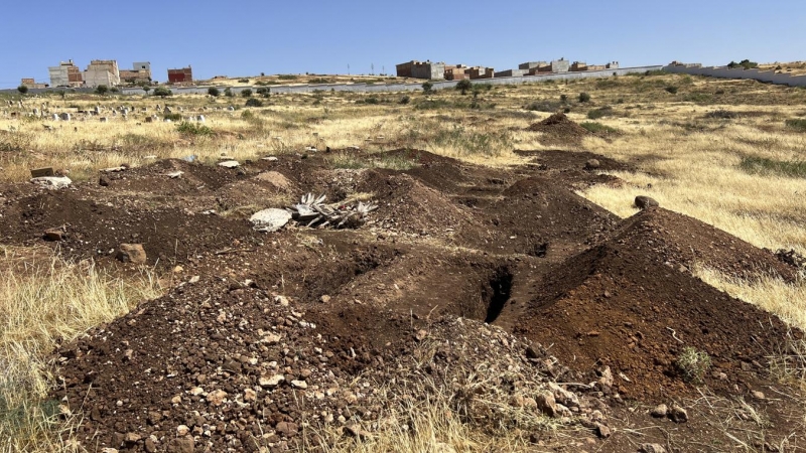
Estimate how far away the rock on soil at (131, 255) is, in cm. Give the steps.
Edge pixels: (116, 254), (146, 254)
Physical size ≈ 33.1 cm
Size in the image = 146 − 116 = 30 px
Focal length ≈ 500 px
Depth = focal length × physical size / size in the image = 500 × 33.1 / 30 = 551.7 cm
